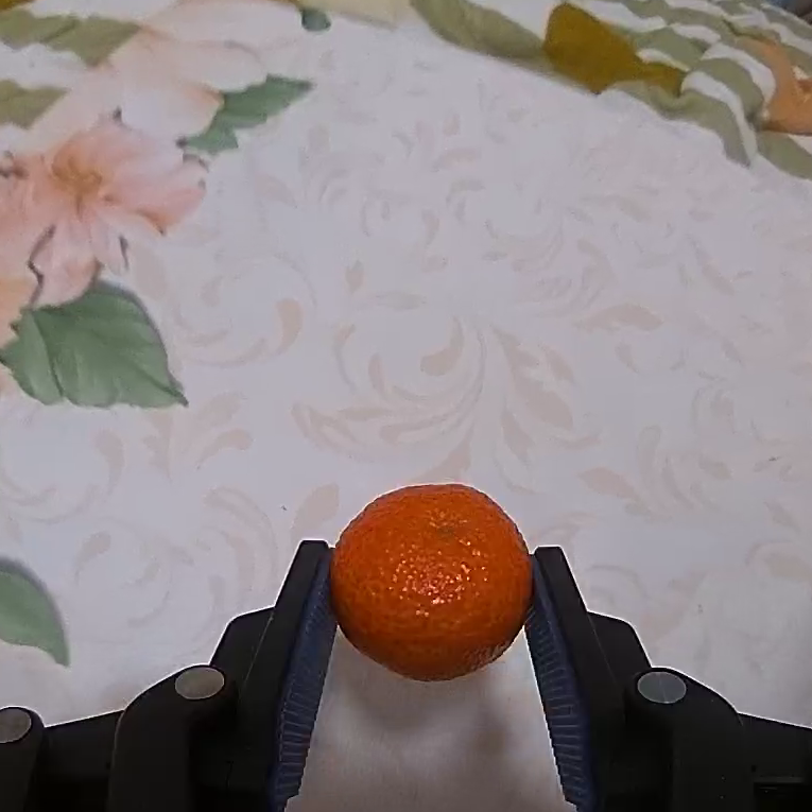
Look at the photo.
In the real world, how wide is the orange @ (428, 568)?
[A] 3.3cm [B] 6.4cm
A
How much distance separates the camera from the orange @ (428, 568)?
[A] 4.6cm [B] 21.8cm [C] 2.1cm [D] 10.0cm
D
